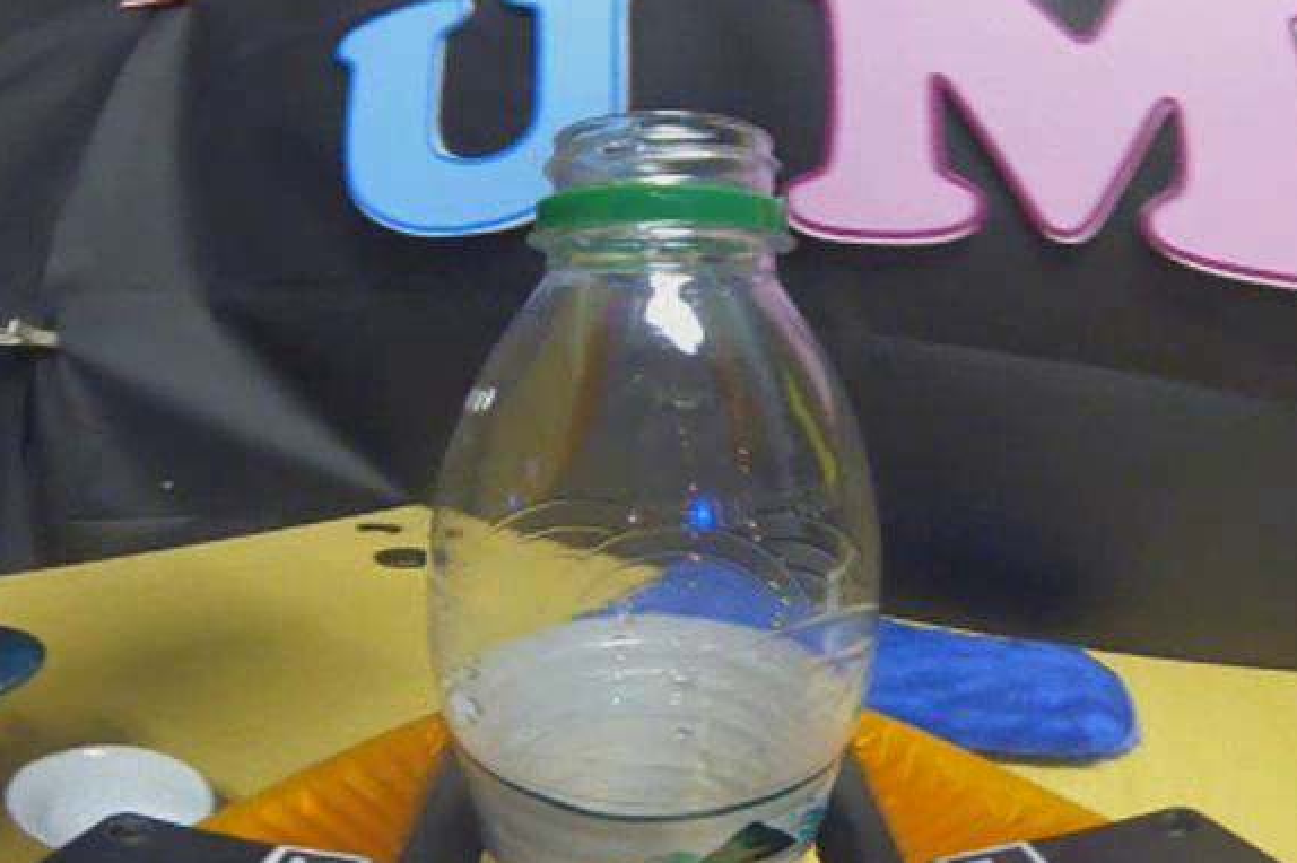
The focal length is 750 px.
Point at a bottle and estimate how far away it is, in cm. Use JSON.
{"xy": [658, 543], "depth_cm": 9.0}
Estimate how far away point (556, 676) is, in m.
0.095
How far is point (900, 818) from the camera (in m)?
0.099
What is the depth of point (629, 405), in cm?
9.0
